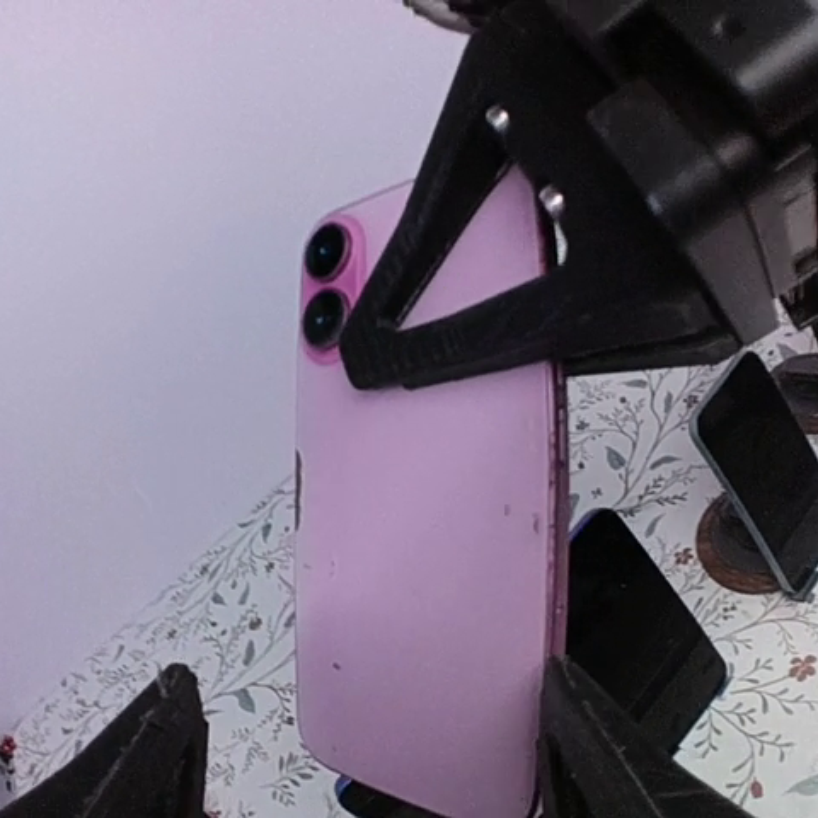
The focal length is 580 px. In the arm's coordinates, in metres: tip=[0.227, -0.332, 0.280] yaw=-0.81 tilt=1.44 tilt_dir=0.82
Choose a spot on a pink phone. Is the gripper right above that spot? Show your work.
Pink phone: pixel (433, 486)
Going straight down, the gripper lands at: (429, 744)
Offset right in the picture ≈ 0.018 m
Offset up in the picture ≈ 0.038 m
Picture right, in the arm's axes = (cos(yaw), sin(yaw)) = (cos(-0.81), sin(-0.81)) = (0.689, -0.724)
Picture up, in the arm's axes = (-sin(yaw), cos(yaw)) = (0.724, 0.689)
Move = offset right × picture right + offset up × picture up = 0.018 × (0.689, -0.724) + 0.038 × (0.724, 0.689) = (0.040, 0.013) m
New position = tip + move = (0.227, -0.332) + (0.040, 0.013) = (0.267, -0.319) m
Distance to move = √(0.040² + 0.013²) = 0.042 m
Lined up (within 0.02 m)? 0.042 ≥ 0.02, so no
